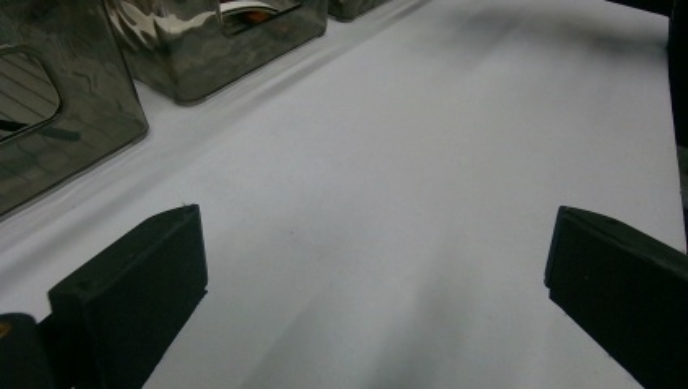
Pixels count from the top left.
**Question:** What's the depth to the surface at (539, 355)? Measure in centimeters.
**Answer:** 13.4 cm

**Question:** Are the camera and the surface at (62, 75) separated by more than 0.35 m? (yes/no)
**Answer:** no

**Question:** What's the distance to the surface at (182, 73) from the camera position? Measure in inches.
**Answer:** 7.8 in

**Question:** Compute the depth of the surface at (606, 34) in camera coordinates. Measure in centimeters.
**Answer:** 35.8 cm

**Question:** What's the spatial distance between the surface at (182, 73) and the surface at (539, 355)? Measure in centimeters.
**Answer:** 22.0 cm

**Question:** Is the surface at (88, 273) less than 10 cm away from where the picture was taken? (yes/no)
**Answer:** yes

